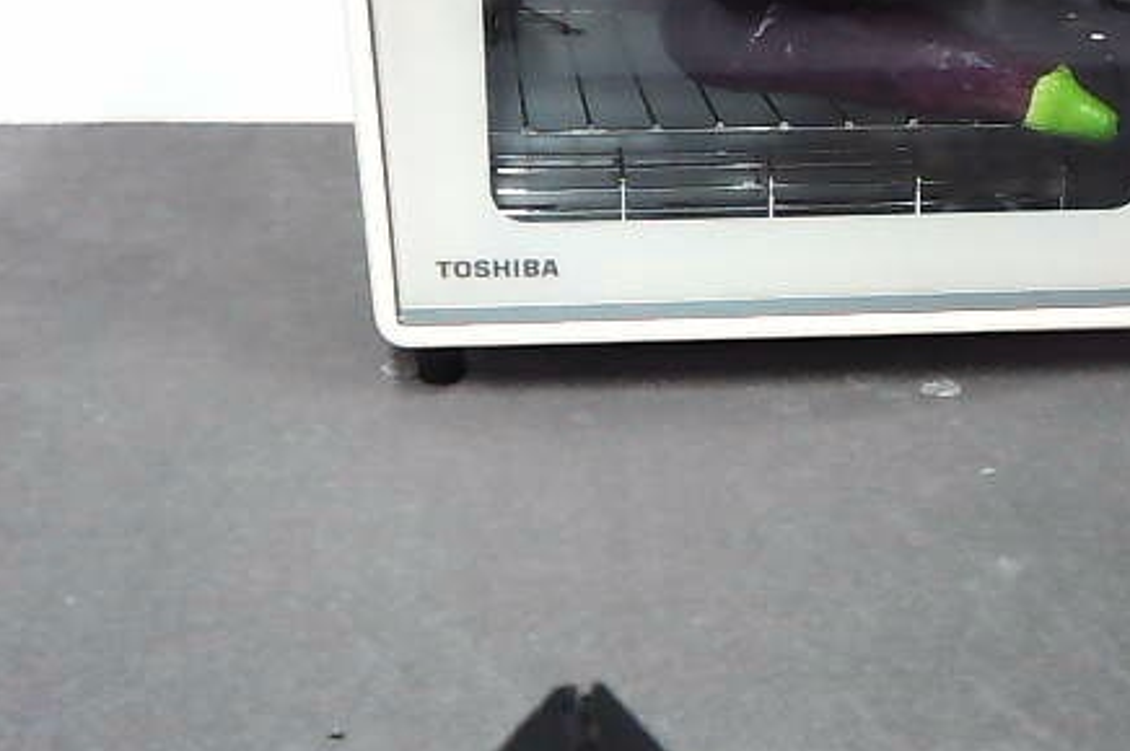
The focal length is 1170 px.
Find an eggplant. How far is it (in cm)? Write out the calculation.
Location: (758, 32)
Endpoints: (662, 17), (1075, 76)
Size in pixels = sqrt((1075 - 662)^2 + (76 - 17)^2) = 417 px
Real size: about 13.6 cm
Distance from the camera = focal length * real size / size in pixels = 1170 * 13.6 / 417 = 38.2 cm
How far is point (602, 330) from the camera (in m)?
0.411
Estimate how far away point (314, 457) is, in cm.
39.6
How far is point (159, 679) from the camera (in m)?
0.305
